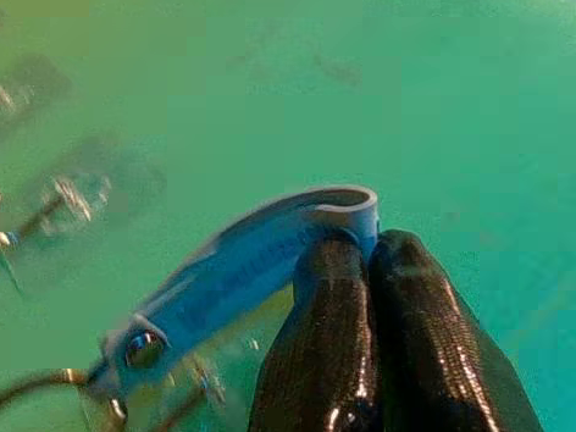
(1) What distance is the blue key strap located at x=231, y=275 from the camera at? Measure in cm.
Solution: 10.8 cm.
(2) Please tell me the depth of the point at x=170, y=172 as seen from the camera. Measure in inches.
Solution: Its depth is about 6.3 in.
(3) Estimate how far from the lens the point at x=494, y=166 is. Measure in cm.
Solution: The point at x=494, y=166 sits about 12.1 cm away.
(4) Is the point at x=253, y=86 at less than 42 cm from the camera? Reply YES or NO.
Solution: YES
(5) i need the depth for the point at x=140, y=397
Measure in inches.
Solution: The depth is 4.5 in.
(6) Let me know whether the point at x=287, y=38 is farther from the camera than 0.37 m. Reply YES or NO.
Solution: NO
